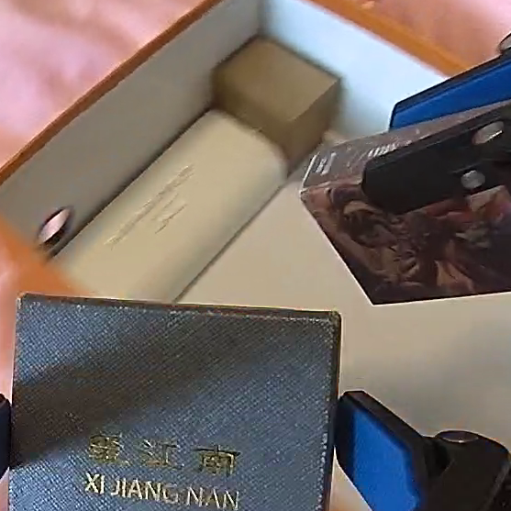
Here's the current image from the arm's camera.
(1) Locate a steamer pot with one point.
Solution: Not visible.
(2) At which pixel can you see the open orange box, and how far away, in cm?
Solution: column 30, row 158, 30.3 cm
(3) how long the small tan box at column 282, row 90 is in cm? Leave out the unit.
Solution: 7.4
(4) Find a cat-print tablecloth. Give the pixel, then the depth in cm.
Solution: Cat-print tablecloth not visible.
